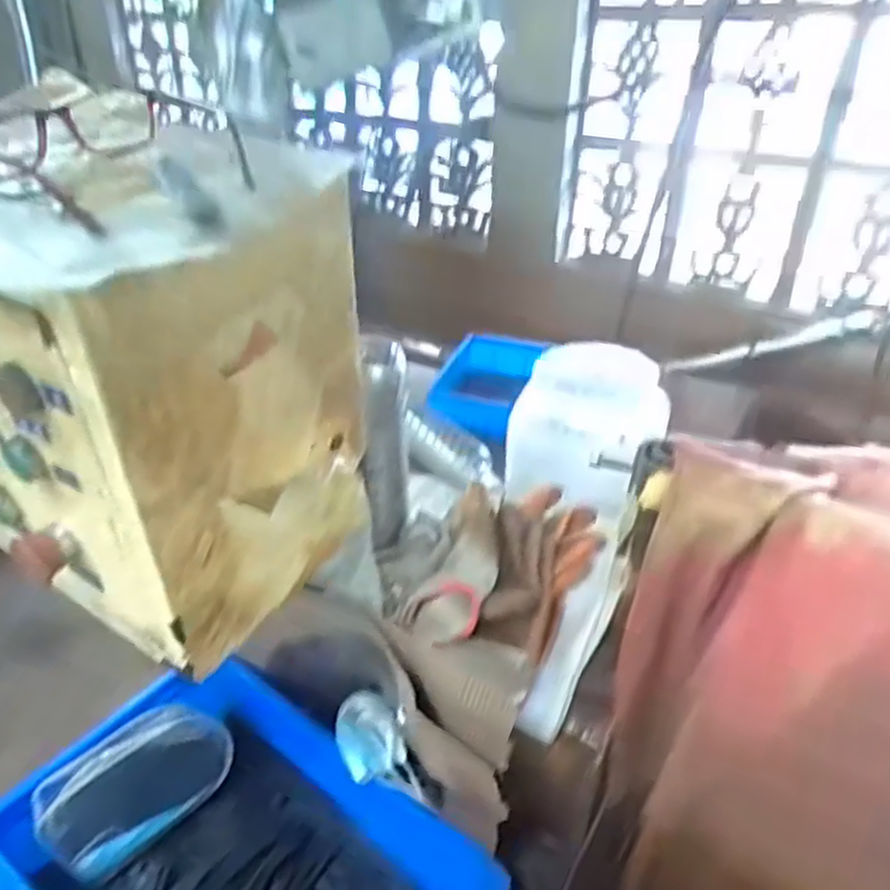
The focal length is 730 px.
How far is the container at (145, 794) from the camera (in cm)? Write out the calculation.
Endpoints: (50, 852), (222, 722)
Physical span ≈ 23.1 cm
Span in the image = √((222 − 50)² + (852 − 722)²) = 216 px
Depth = focal length × physical span ÷ span in the image = 730 × 23.1 ÷ 216 = 78.1 cm
